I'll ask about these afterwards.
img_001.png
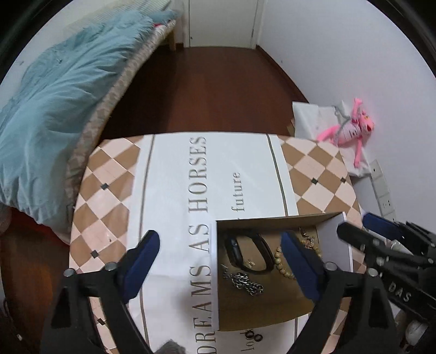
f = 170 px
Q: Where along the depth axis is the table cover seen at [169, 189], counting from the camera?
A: Approx. 255 millimeters
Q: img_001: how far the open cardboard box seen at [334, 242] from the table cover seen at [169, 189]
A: Approx. 264 millimeters
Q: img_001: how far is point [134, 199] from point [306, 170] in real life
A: Approx. 312 millimeters
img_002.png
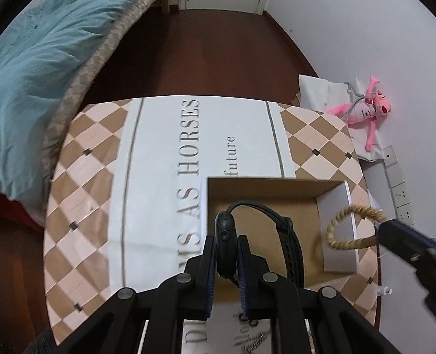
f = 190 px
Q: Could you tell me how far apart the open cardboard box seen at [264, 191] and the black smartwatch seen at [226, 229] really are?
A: Approx. 140 millimeters
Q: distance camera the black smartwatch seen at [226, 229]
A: Approx. 99 millimeters
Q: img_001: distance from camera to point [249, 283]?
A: Approx. 197 millimeters
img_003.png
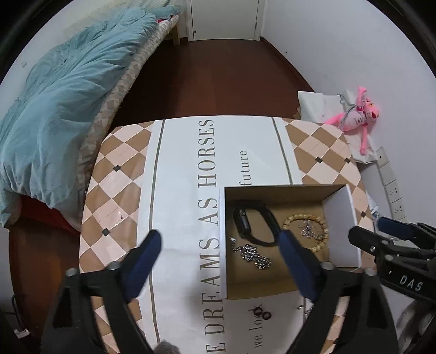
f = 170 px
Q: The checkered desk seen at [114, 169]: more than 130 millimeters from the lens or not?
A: Yes
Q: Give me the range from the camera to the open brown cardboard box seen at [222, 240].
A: Approx. 159 millimeters
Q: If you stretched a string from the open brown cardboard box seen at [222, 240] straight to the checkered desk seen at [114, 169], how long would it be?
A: Approx. 244 millimeters
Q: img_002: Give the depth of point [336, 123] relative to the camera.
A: Approx. 342 millimeters
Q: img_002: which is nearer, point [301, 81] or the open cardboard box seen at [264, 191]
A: The open cardboard box seen at [264, 191]
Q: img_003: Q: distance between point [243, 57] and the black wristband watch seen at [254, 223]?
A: Approx. 1710 millimeters
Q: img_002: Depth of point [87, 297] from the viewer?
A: Approx. 176 millimeters
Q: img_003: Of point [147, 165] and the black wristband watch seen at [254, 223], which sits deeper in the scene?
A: Point [147, 165]
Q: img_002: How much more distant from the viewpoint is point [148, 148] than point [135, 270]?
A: Approx. 67 millimeters
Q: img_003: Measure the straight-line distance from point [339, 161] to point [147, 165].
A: Approx. 378 millimeters
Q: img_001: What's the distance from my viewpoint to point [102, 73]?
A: Approx. 316 millimeters
